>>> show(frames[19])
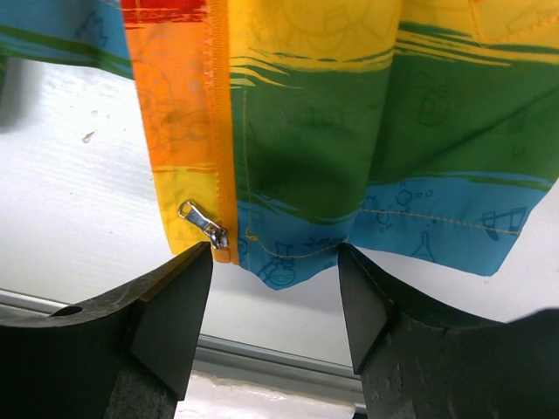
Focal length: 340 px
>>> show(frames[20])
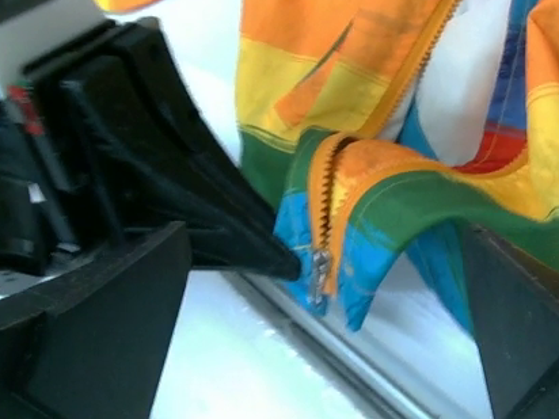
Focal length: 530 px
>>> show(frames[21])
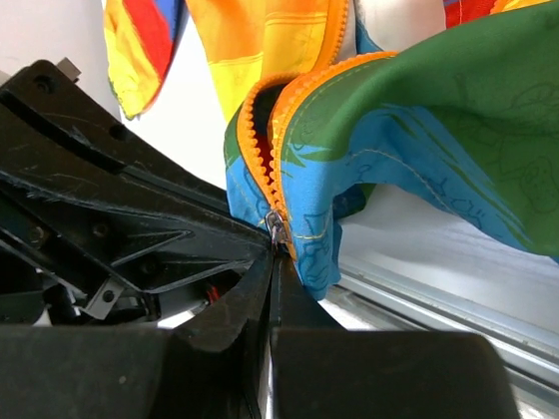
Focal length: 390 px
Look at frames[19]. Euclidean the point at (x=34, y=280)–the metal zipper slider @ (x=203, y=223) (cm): 11.0
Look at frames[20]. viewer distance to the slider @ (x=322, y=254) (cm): 22.2
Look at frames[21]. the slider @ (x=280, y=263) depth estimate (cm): 12.9
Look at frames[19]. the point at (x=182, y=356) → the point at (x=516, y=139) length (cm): 14.5
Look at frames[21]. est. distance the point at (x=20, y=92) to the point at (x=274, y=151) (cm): 10.2
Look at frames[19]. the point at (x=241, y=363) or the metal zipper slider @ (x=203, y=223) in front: metal zipper slider @ (x=203, y=223)
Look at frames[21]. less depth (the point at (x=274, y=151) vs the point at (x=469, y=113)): point at (x=469, y=113)
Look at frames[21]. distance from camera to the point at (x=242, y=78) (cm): 28.2
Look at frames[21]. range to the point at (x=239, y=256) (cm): 16.2
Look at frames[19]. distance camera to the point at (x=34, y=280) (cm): 18.7
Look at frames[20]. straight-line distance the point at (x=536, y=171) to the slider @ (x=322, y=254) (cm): 9.3
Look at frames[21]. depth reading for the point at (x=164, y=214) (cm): 15.1
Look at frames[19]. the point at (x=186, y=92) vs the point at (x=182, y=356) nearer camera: point at (x=182, y=356)
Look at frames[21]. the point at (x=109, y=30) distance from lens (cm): 50.8
